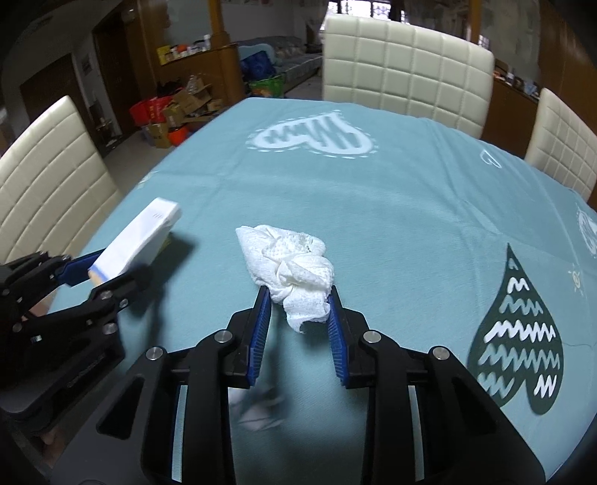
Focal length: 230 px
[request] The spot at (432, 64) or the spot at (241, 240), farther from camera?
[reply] the spot at (432, 64)
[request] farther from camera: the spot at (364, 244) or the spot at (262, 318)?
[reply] the spot at (364, 244)
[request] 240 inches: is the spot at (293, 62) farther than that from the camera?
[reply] no
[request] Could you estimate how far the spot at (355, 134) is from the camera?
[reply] 11.2 inches
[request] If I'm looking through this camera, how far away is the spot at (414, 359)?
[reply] 2.6 inches
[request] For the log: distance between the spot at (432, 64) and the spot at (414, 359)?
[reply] 21.4 inches
